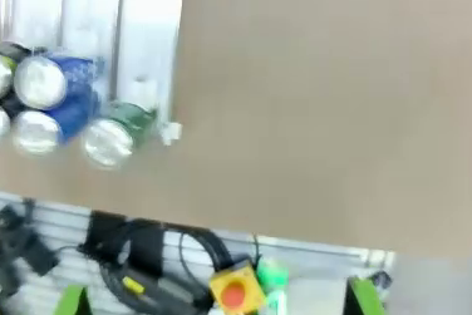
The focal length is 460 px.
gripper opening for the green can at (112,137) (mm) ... 44
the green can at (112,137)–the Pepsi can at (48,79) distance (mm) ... 84
